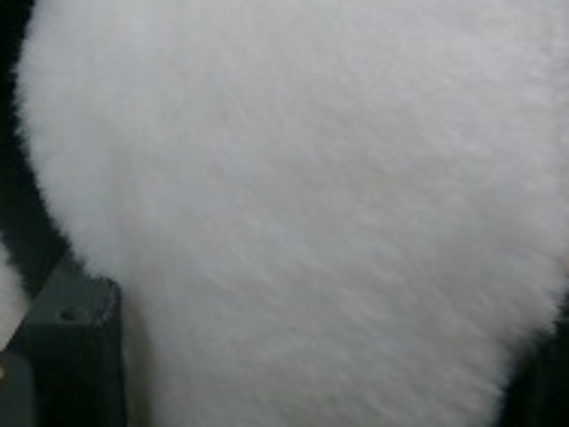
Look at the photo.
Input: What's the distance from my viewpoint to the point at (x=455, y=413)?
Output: about 73 millimetres
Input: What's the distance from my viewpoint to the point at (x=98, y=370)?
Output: about 71 millimetres
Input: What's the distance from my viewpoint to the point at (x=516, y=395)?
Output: about 73 millimetres
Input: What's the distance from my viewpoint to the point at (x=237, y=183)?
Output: about 86 millimetres
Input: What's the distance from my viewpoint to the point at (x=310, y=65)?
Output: about 82 millimetres
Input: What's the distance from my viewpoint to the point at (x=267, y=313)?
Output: about 84 millimetres
